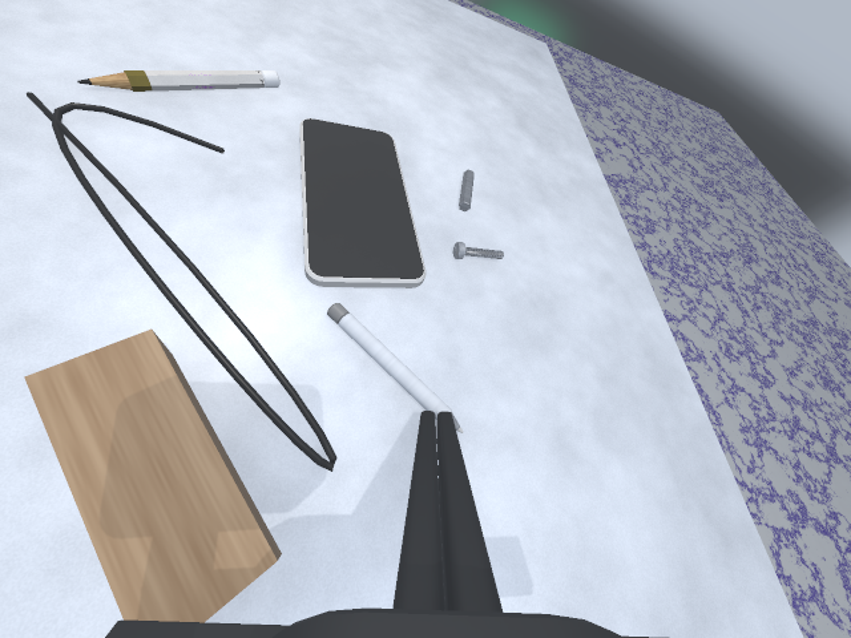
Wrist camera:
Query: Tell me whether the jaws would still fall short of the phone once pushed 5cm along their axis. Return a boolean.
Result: true
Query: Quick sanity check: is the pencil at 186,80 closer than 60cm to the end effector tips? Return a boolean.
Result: true
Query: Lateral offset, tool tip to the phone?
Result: left 4.8cm
